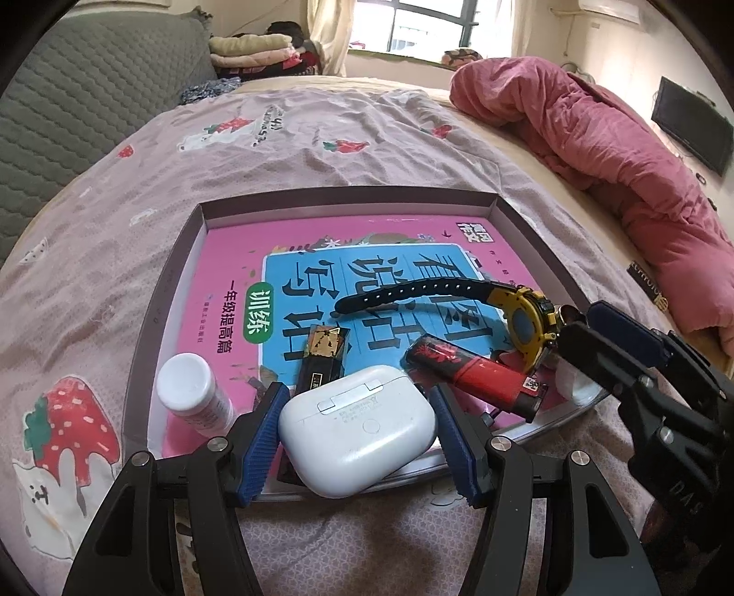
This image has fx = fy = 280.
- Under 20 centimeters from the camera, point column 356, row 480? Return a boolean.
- true
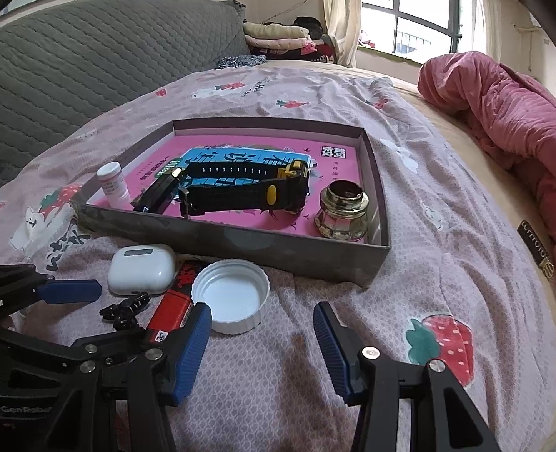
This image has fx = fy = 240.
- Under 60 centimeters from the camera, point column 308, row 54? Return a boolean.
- false
